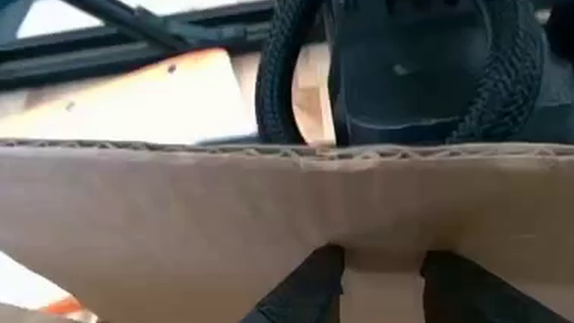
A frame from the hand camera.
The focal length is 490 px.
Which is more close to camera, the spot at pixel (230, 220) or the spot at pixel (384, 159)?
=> spot at pixel (384, 159)
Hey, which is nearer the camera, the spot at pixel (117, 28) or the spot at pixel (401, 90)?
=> spot at pixel (401, 90)
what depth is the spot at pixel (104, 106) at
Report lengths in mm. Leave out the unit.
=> 464
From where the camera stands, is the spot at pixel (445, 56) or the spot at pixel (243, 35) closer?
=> spot at pixel (445, 56)
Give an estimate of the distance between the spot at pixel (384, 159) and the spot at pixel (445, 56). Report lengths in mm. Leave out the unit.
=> 64
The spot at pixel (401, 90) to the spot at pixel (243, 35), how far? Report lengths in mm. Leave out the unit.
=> 366
